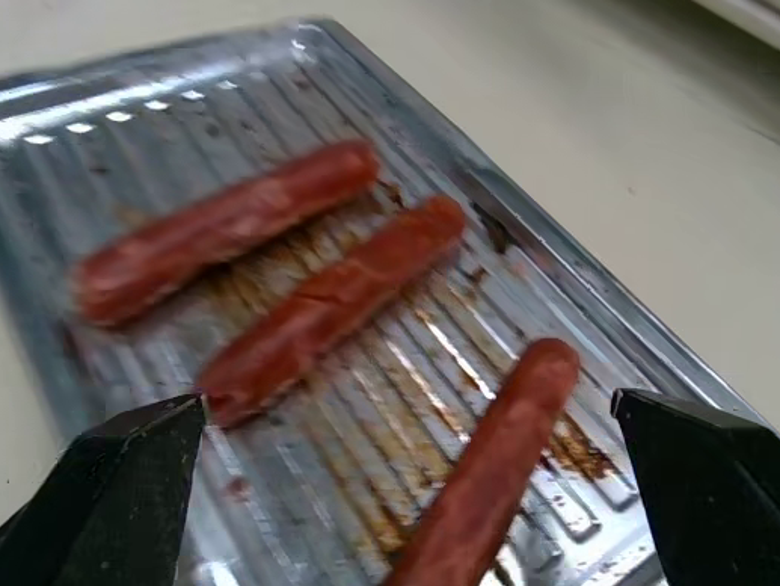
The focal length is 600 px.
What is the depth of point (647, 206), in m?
0.192
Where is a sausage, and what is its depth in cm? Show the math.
Location: (465, 506)
Opposite edges: (420, 513), (497, 553)
Size in pixels = sqrt((497 - 420)^2 + (553 - 513)^2) = 87 px
Actual size ≈ 1.8 cm
Depth = focal length * actual size / size in pixels = 600 * 1.8 / 87 = 12.4 cm
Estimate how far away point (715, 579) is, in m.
0.070
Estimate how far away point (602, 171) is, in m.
0.200
